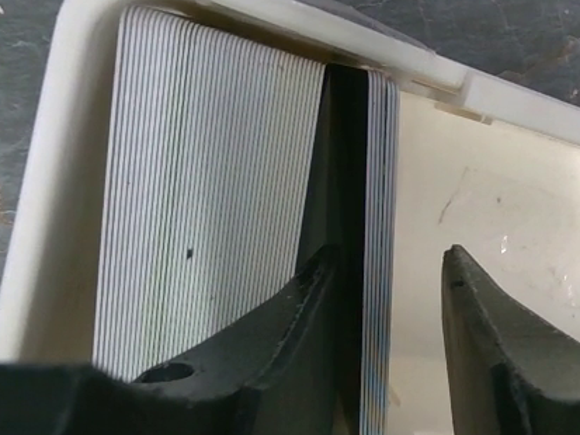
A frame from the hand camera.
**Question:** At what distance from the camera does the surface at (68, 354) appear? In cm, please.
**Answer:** It's about 12.7 cm away.

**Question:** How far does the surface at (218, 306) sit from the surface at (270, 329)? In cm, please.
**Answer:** Roughly 3.3 cm in a straight line.

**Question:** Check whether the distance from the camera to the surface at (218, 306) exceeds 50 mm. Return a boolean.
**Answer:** True

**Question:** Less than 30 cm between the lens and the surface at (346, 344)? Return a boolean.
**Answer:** True

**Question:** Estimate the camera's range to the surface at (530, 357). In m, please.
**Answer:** Looks like 0.077 m.

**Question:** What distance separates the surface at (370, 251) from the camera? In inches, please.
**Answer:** 5.0 in or so.

